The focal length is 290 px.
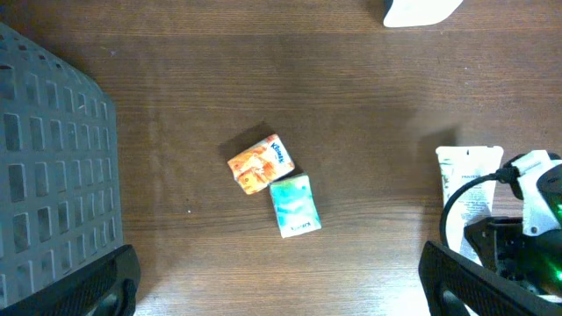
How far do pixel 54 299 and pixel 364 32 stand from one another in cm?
43.2

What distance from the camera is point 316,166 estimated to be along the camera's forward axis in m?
0.40

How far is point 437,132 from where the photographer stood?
16.07 inches

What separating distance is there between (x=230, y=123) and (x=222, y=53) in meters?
0.10

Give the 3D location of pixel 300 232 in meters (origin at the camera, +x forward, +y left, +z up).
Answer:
(0.375, -0.025, -0.097)

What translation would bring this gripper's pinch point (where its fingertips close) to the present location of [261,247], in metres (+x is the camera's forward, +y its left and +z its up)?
(0.307, 0.028, -0.091)

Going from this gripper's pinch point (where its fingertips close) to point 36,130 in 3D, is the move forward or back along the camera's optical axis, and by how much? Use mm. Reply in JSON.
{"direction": "forward", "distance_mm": 133}

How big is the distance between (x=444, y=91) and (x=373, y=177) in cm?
16.1

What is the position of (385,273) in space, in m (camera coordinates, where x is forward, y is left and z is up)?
(0.411, -0.151, -0.166)

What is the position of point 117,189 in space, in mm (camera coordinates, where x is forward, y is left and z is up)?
(385, 224, -42)

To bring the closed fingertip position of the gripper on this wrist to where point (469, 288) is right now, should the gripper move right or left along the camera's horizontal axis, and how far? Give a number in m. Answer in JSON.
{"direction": "right", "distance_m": 0.048}

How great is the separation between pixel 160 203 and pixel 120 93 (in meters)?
0.16

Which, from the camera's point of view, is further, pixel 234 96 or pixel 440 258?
pixel 234 96

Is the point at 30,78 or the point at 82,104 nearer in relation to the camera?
the point at 30,78

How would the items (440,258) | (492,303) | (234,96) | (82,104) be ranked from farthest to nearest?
(234,96)
(82,104)
(440,258)
(492,303)

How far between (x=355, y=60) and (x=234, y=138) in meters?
0.20

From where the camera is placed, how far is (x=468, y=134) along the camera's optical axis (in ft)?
1.34

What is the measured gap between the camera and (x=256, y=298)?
1.326 ft

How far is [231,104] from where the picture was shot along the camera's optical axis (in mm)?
395

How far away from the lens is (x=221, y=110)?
0.40 meters

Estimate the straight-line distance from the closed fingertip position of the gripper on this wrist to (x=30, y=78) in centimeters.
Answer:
25.9

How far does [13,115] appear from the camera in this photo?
0.673ft

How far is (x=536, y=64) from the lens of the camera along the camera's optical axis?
41.1cm

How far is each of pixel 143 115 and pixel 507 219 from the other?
0.45 meters

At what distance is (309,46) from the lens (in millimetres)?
398

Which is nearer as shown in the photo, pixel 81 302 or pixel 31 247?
pixel 81 302

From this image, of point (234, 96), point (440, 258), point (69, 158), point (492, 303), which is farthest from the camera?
point (234, 96)
